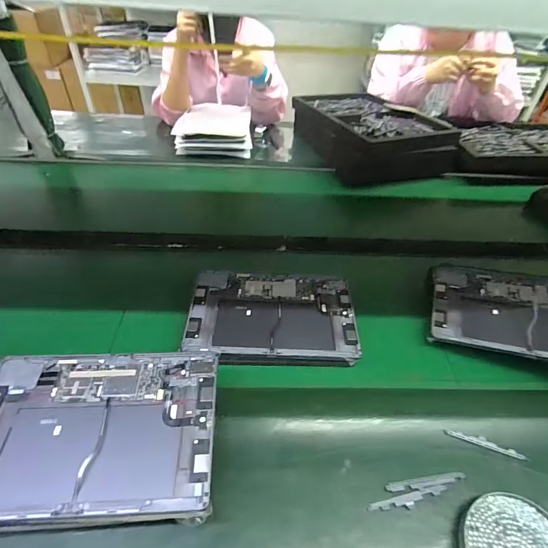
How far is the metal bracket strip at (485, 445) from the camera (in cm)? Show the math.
Endpoints: (443, 430), (528, 459)
Real span ≈ 11.0 cm
Span in the image = √((528 - 443)² + (459 - 430)²) = 90 px
Focal length ≈ 350 px
Distance = focal length · real span / span in the image = 350 · 11.0 / 90 = 42.8 cm
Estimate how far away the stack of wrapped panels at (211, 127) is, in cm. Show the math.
Endpoints: (170, 131), (251, 136)
Real span ≈ 24.3 cm
Span in the image = √((251 - 170)² + (136 - 131)²) = 81 px
Distance = focal length · real span / span in the image = 350 · 24.3 / 81 = 105.0 cm
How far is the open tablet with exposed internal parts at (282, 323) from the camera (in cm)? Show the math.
Endpoints: (187, 316), (357, 325)
Real span ≈ 26.6 cm
Span in the image = √((357 - 187)² + (325 - 316)²) = 170 px
Distance = focal length · real span / span in the image = 350 · 26.6 / 170 = 54.8 cm
